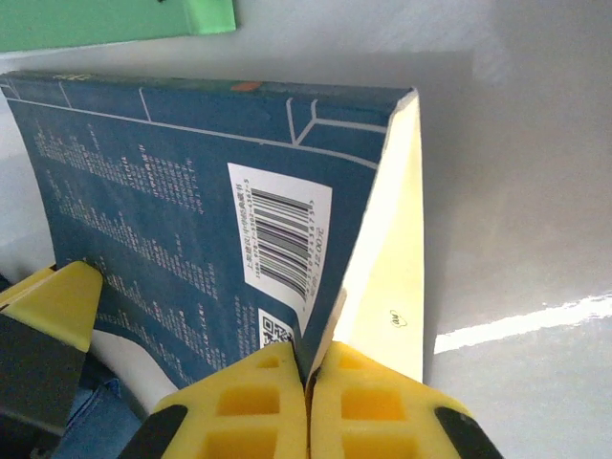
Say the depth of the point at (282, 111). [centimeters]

7.5 cm

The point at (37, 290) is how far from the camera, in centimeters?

15.5 cm

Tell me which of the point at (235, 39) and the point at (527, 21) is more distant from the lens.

The point at (235, 39)

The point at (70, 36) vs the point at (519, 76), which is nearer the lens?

The point at (519, 76)

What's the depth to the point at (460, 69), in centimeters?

8.0 cm

